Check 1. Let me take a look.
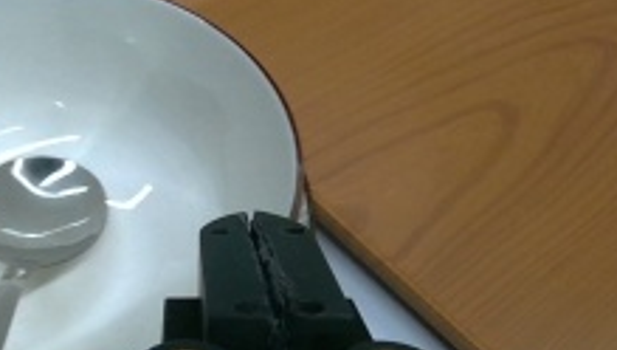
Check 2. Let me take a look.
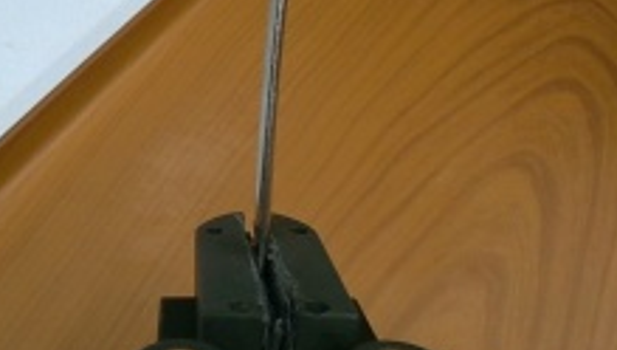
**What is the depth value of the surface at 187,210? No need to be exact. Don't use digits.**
nineteen centimetres

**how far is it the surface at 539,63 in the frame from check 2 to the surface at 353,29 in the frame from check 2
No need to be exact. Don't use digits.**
seven centimetres

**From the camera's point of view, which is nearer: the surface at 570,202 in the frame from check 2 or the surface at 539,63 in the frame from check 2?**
the surface at 570,202 in the frame from check 2

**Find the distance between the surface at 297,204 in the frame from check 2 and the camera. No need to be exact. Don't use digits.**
twenty centimetres

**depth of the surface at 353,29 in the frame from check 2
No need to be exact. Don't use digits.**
twenty-six centimetres

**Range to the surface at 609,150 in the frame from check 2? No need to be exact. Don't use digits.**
twenty-four centimetres

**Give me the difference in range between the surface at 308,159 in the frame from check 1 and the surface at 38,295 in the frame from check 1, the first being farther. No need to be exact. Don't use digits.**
eight centimetres

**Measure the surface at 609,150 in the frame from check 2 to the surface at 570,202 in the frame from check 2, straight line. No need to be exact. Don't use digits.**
three centimetres

